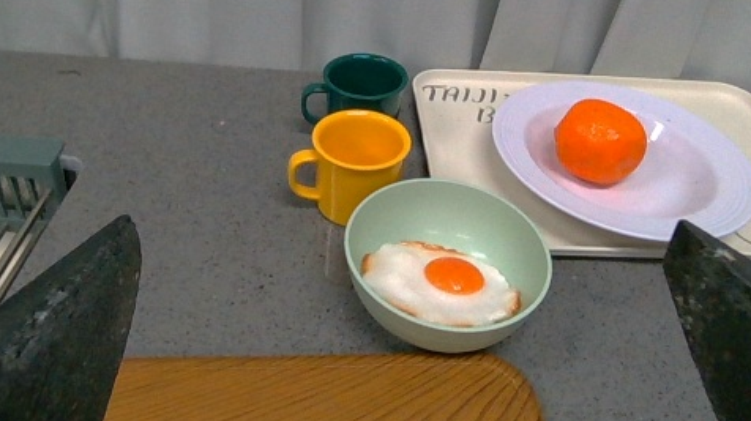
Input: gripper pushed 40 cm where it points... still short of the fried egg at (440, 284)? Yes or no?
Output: no
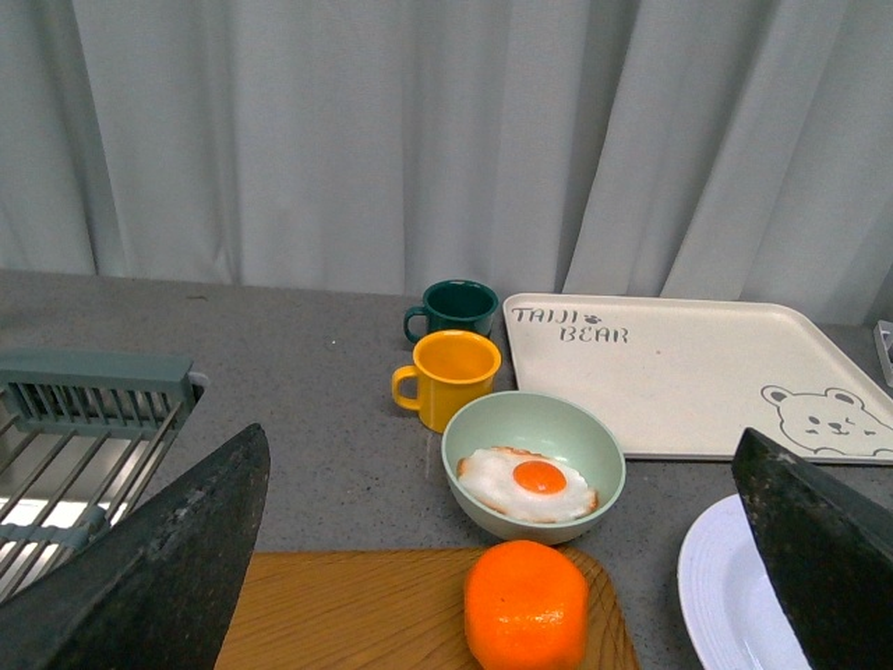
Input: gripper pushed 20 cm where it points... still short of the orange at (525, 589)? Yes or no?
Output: no
